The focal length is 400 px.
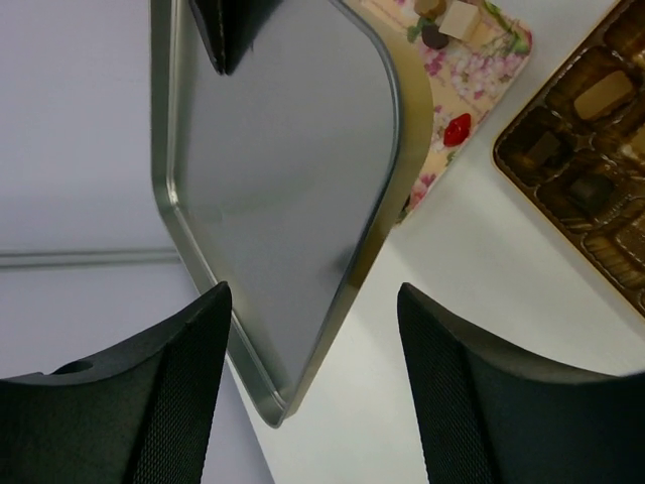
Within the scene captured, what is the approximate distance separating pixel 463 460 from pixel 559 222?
21.4cm

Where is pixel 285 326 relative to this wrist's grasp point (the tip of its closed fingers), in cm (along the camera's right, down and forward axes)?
(-1.4, 1.9, 2.9)

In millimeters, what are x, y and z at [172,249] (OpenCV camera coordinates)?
(-335, 12, 879)

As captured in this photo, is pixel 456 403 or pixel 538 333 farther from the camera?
pixel 538 333

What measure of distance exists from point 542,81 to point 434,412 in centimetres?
30.0

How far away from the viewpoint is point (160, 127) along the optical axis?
0.240 m

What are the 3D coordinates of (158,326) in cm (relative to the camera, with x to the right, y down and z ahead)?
(-4.2, 2.1, 10.1)

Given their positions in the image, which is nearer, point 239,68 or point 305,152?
point 305,152

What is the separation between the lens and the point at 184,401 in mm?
94

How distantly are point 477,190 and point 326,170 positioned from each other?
264 millimetres

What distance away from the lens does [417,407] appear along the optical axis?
12.1 cm

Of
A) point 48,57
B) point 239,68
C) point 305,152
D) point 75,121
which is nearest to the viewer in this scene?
point 305,152

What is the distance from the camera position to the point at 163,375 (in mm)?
81

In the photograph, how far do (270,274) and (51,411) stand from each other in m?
0.131

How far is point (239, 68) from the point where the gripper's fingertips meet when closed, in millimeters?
95

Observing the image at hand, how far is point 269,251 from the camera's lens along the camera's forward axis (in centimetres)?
17.5

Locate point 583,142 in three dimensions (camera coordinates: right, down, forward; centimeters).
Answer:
(17.1, -6.7, 25.8)

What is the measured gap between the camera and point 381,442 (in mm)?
446

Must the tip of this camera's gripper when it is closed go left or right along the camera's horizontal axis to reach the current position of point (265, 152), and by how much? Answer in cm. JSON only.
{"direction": "left", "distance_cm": 2.0}

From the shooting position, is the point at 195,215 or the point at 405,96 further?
the point at 195,215

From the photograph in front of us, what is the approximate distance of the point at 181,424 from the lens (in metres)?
0.092

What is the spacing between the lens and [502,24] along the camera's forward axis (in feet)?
1.062

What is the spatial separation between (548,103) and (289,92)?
206 millimetres

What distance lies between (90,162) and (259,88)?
618 mm

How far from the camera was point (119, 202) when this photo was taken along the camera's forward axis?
0.729m

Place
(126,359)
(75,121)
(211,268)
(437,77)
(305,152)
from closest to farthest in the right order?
(126,359), (305,152), (211,268), (437,77), (75,121)

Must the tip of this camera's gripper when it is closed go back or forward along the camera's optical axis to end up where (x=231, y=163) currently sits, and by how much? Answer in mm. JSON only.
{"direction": "forward", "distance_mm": 37}
